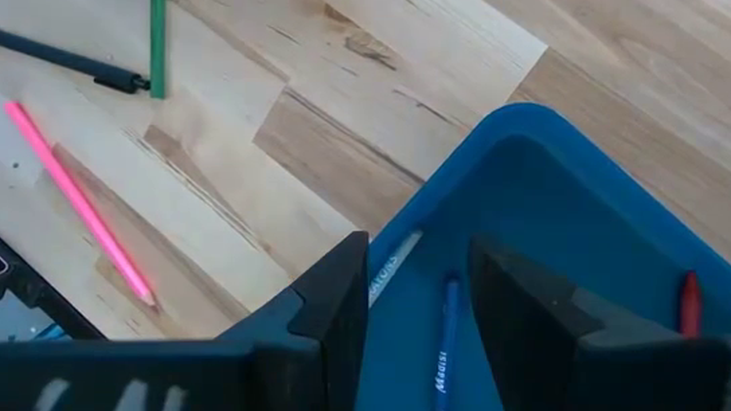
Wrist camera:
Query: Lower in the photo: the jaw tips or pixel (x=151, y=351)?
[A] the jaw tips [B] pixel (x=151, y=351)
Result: B
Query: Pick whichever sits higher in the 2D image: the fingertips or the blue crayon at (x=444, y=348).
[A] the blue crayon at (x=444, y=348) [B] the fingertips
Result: B
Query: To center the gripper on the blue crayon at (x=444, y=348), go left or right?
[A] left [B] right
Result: B
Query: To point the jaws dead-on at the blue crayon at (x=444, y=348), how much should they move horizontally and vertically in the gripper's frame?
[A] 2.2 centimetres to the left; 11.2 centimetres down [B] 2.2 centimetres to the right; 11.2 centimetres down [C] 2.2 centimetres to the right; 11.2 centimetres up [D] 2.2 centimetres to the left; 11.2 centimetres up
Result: B
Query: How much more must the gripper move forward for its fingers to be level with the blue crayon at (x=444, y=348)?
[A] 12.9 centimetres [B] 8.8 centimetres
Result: B
